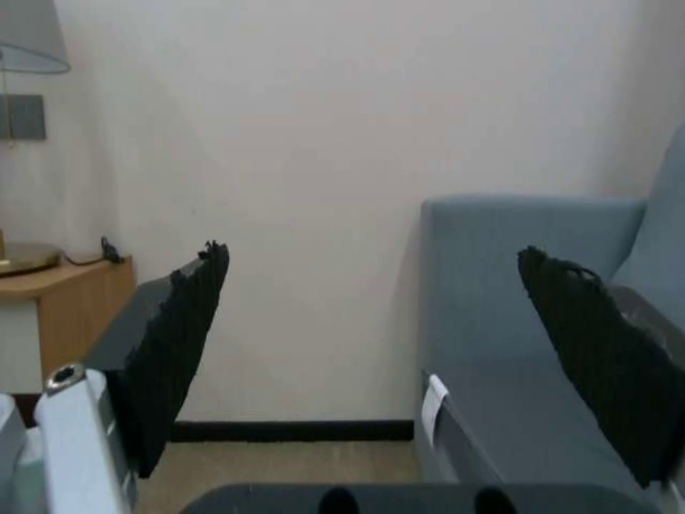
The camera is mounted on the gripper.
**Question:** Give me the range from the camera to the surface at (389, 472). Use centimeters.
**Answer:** 97.8 cm.

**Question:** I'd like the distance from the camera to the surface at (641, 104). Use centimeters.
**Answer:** About 101.1 cm from the camera.

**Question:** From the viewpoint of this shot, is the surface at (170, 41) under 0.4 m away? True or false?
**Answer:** False

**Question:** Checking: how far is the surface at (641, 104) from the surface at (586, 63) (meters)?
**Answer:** About 0.191 m, straight-line.

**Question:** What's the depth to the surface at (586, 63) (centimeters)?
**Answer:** Close to 99.3 cm.

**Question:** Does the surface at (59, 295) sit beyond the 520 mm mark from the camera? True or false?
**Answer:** True

